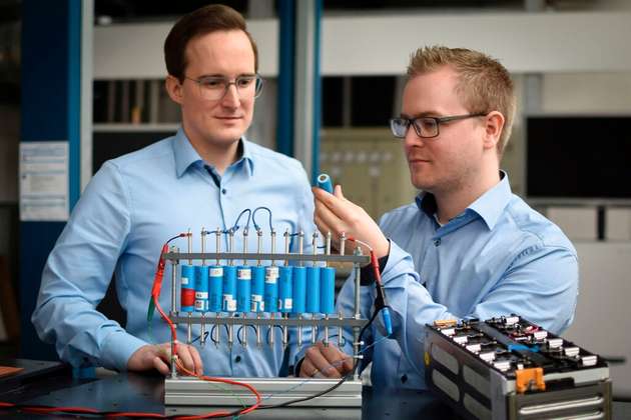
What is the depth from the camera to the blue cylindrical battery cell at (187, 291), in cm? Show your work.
Edges: (187, 264), (187, 311)
Actual size across the view ≈ 8.4 cm
Size in pixels = 311 − 264 = 47 px
Focal length ≈ 680 px
Depth = focal length × actual size ÷ size in pixels = 680 × 8.4 ÷ 47 = 121.5 cm
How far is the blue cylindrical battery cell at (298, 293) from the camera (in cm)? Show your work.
Edges: (299, 266), (298, 313)
Actual size across the view ≈ 8.3 cm
Size in pixels = √((299 − 298)² + (313 − 266)²) = 47 px
Depth = focal length × actual size ÷ size in pixels = 680 × 8.3 ÷ 47 = 120.1 cm
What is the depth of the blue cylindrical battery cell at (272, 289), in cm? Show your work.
Edges: (272, 265), (270, 312)
Actual size across the view ≈ 8.4 cm
Size in pixels = √((272 − 270)² + (312 − 265)²) = 47 px
Depth = focal length × actual size ÷ size in pixels = 680 × 8.4 ÷ 47 = 121.5 cm
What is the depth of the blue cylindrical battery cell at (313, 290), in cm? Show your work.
Edges: (313, 266), (312, 313)
Actual size across the view ≈ 8.4 cm
Size in pixels = √((313 − 312)² + (313 − 266)²) = 47 px
Depth = focal length × actual size ÷ size in pixels = 680 × 8.4 ÷ 47 = 121.5 cm
